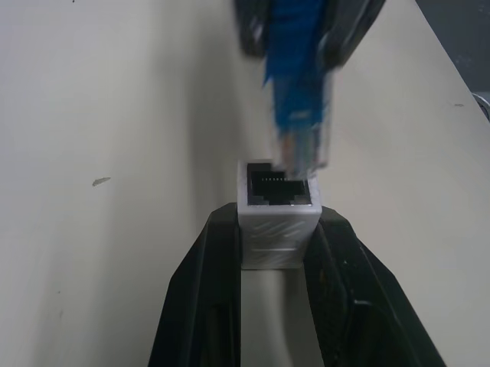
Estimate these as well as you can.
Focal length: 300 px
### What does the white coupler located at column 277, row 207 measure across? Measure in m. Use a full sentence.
The span of the white coupler located at column 277, row 207 from edge to edge is 0.020 m.

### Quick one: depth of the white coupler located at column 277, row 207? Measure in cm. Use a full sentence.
The white coupler located at column 277, row 207 has a depth from the camera of 7.3 cm.

